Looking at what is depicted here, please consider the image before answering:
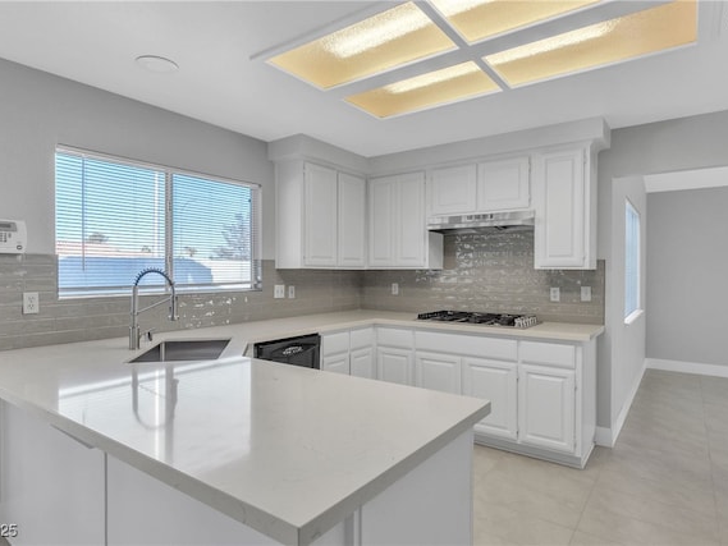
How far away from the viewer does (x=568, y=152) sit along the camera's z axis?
3229 millimetres

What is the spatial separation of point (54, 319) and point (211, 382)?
4.78ft

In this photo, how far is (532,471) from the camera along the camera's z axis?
2953mm

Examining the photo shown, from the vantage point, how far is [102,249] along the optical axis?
8.73 ft

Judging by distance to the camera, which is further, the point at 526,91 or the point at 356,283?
the point at 356,283

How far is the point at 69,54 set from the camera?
2169mm

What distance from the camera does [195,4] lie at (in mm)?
1758

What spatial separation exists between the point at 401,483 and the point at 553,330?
241 cm

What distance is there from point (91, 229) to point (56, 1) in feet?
4.13

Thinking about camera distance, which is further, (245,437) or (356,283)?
(356,283)

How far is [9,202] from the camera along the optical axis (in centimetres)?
224

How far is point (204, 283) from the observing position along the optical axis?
10.7ft

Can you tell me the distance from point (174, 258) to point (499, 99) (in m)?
2.39

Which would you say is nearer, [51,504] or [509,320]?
[51,504]

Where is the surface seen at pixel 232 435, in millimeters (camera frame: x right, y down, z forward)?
(-320, 394, 1067)

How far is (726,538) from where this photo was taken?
2222 millimetres

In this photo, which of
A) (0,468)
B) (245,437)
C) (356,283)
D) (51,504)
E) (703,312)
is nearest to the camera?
(245,437)

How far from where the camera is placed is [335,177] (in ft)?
13.0

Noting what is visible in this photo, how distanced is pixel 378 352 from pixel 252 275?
1246mm

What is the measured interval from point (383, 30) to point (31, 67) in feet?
6.13

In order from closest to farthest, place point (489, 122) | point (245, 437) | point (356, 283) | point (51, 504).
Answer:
point (245, 437) < point (51, 504) < point (489, 122) < point (356, 283)

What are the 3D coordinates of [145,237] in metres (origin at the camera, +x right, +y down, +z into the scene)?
(-1.44, -0.24, 2.88)

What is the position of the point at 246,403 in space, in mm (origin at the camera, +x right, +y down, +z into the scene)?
(-354, 391, 1322)
